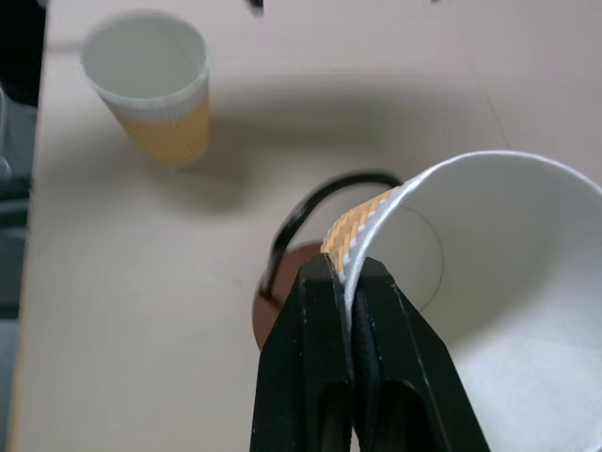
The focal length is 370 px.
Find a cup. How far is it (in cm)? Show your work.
Pixel: (145, 60)
Opposite edges: (116, 116), (206, 49)
Apparent size = sqrt((206 - 116)^2 + (116 - 49)^2) = 112 px
Actual size: about 7.3 cm
Depth = focal length * actual size / apparent size = 370 * 7.3 / 112 = 24.1 cm
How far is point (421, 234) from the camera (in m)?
0.14
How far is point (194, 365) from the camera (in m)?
0.24
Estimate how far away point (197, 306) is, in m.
0.26
